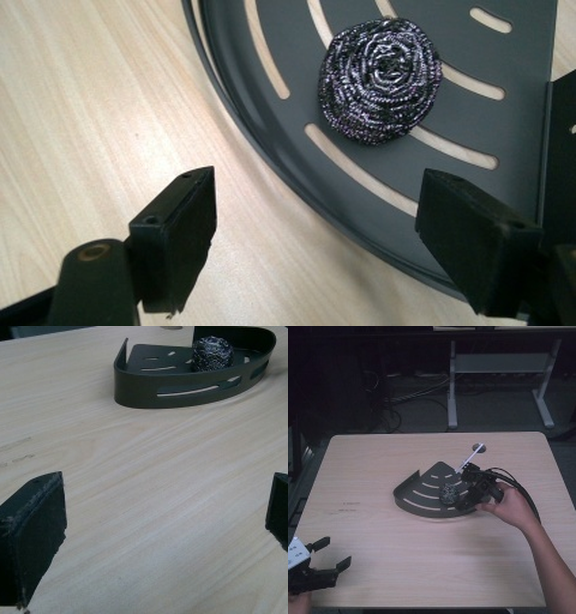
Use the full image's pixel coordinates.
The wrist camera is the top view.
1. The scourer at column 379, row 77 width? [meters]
0.060m.
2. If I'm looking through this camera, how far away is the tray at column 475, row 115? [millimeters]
167mm.
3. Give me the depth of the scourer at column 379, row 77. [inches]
5.4in.
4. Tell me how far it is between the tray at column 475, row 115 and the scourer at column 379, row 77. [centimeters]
7.3cm.
